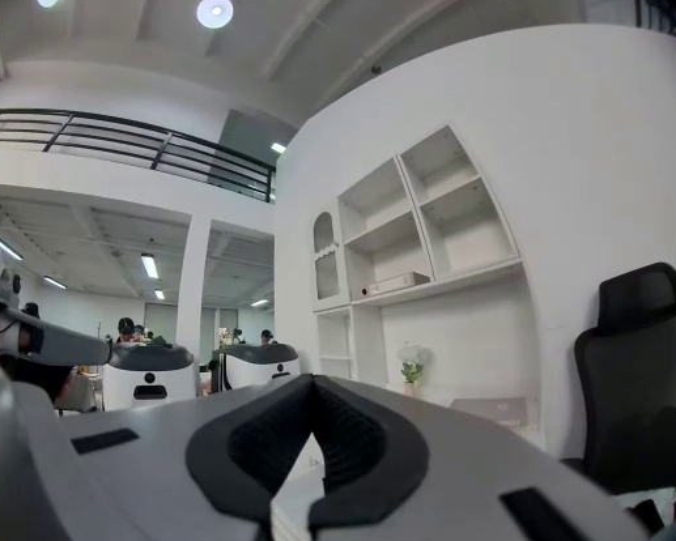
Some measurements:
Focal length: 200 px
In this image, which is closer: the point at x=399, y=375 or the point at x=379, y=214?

The point at x=399, y=375

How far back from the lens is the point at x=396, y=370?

3.2 ft

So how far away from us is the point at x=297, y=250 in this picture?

6.3 ft

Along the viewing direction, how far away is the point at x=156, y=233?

7.2 ft

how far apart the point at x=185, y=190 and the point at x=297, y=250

4.8 ft

